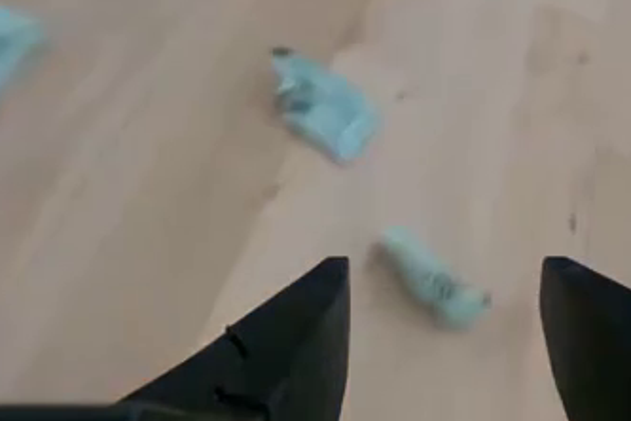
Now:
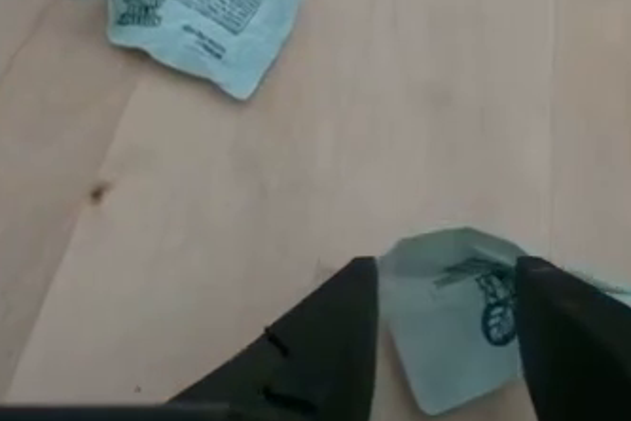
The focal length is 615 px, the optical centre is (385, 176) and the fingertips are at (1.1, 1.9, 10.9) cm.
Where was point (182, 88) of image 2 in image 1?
[313, 151]
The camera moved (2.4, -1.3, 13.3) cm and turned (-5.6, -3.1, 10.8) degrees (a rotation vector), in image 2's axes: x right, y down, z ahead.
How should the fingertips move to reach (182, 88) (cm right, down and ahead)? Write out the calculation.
In image 1: (313, 151)
Lens distortion: small
Without the rotation = (313, 151) rotated by (5.6, 3.1, -10.8) degrees = (337, 102)
Shift in x = 337 − 182 = 155 px
Pixels from centre = 337 − 385 = -48 px
Depth = (focal length × move right − pixels from centre × move ahead) / shift = (615 × 2.4 − (-48) × 13.3) / 155 = (1476 − (-638.4)) / 155 = 2114.4 / 155 = 13.6 cm
Right of the camera = (x − centre x) × depth / focal length = (182 − 385) × 13.6 / 615 = -4.5 cm
Down from the camera = (y − centre y) × depth / focal length = (88 − 176) × 13.6 / 615 = -1.9 cm
From the fingertips = (right, down, depth) − fingertips = (-4.5, -1.9, 13.6) − (1.1, 1.9, 10.9) = (-5.6, -3.8, 2.7) cm
Between the fingers? no
